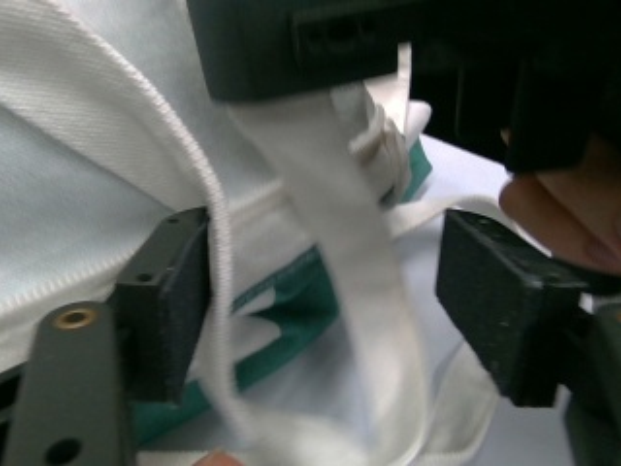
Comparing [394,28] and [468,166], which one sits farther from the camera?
[468,166]

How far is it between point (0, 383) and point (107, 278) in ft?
0.167

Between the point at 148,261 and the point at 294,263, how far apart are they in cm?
8.2

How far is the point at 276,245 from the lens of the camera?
14.8 centimetres

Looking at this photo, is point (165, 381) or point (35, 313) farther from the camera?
point (35, 313)

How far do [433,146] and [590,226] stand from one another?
24.0 centimetres

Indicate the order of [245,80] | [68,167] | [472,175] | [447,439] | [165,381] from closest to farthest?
[165,381], [245,80], [68,167], [447,439], [472,175]

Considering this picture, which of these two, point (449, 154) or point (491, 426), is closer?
point (491, 426)

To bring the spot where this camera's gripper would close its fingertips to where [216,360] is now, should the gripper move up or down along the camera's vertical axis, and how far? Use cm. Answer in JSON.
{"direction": "down", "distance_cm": 3.1}

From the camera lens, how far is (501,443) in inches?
6.96

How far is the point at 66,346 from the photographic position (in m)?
0.059

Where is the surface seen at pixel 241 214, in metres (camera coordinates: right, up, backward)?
(-0.023, 0.006, -0.139)

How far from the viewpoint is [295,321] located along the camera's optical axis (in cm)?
18.4

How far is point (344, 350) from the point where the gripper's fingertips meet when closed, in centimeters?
9.7

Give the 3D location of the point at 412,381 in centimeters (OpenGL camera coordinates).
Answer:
(3.9, -5.8, -16.7)

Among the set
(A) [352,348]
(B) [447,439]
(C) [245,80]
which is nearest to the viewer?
(C) [245,80]

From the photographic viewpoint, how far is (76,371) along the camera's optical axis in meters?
0.055

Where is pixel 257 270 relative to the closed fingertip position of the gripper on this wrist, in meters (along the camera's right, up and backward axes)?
(-0.021, -0.011, -0.035)

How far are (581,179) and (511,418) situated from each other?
0.117 metres

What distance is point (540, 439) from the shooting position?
0.593 ft

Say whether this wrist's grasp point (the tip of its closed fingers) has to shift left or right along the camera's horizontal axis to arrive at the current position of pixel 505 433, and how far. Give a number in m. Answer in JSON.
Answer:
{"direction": "right", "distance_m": 0.079}

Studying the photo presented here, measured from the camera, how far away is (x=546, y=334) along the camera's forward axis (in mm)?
72

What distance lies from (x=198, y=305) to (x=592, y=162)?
0.354ft

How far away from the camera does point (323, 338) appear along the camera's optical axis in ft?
0.643

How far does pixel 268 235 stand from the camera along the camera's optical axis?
0.146 meters

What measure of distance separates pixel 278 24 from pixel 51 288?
0.294ft

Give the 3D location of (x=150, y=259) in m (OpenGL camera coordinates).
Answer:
(-0.030, -0.005, -0.076)
